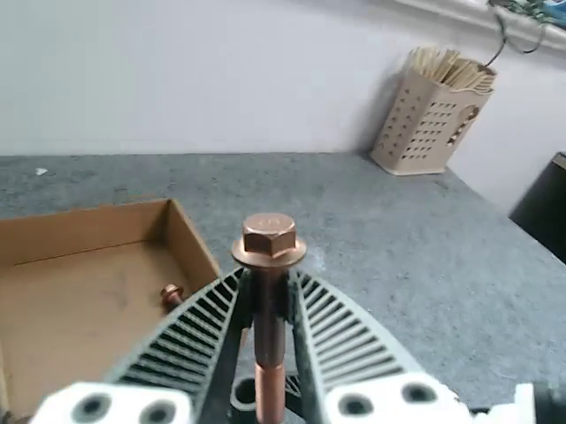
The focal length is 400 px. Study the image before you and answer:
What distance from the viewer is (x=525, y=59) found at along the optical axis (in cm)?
70.3

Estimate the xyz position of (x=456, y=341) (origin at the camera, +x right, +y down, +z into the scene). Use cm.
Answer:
(17.9, 13.4, 41.3)

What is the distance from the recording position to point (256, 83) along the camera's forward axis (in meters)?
0.521

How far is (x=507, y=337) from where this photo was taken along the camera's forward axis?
439mm

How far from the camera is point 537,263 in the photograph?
581 millimetres

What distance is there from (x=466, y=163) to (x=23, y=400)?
0.840m

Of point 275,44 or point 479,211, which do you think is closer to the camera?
point 275,44

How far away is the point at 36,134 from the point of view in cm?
43.7

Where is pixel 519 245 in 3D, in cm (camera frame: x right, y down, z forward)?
(36.0, 5.1, 61.1)

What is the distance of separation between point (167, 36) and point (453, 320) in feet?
1.433

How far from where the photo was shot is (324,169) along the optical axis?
2.039ft

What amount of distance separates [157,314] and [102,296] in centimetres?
4.8

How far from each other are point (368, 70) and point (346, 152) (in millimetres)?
147

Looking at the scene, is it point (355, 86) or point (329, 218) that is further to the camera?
point (355, 86)

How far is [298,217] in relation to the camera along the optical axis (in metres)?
0.503

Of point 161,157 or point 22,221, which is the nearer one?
point 22,221

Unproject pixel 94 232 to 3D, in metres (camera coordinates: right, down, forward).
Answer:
(-0.169, 0.019, 0.358)

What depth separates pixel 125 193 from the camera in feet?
1.454

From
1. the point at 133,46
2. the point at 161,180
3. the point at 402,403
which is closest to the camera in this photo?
the point at 402,403

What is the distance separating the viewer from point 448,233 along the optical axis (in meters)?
0.576

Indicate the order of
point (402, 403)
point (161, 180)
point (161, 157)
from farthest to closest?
1. point (161, 157)
2. point (161, 180)
3. point (402, 403)

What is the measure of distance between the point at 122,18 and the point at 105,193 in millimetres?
181

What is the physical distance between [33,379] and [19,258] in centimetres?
10.9
